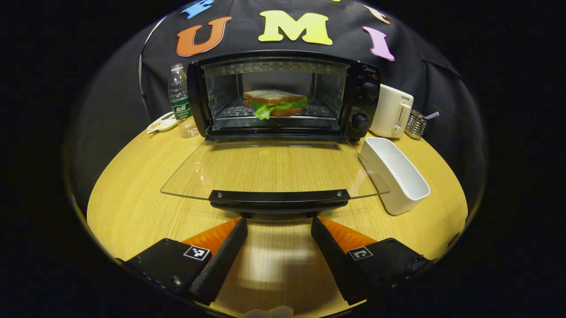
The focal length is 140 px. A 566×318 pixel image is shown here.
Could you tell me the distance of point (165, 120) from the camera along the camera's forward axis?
0.347 metres

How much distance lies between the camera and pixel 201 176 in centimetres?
19.3

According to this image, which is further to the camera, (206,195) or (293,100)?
(293,100)

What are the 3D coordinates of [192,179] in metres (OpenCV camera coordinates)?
(-0.139, 0.030, 0.188)

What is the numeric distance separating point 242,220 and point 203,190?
3.37 inches

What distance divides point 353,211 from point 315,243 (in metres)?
0.064

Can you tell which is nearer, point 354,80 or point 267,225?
point 267,225

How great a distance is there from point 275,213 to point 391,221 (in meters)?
0.154

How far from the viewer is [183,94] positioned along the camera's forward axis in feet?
0.705

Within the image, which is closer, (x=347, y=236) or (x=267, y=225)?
(x=347, y=236)

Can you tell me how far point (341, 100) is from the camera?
0.678 feet

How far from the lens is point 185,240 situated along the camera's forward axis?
0.250 feet

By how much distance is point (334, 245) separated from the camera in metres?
0.082

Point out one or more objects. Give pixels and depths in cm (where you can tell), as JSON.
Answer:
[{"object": "water bottle", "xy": [178, 92]}, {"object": "wire basket", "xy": [418, 123]}, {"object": "white oblong dish", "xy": [395, 174]}, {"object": "round wooden table", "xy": [132, 207]}, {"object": "white toaster", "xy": [391, 110], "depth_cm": 23.4}, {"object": "small dish", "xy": [162, 123]}]

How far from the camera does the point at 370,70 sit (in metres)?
0.150

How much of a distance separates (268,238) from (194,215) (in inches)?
3.81

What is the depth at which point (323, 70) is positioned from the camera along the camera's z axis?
0.739ft

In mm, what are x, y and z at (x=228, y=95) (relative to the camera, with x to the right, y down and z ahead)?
(-129, -187, 294)
